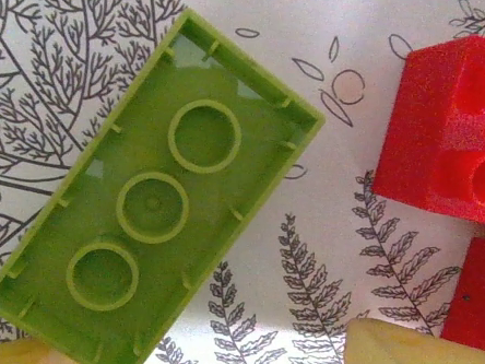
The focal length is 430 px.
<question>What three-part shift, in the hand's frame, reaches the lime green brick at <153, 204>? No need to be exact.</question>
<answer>11 mm to the left, 33 mm up, 3 mm forward</answer>
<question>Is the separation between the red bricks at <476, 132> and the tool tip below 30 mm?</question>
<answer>No</answer>
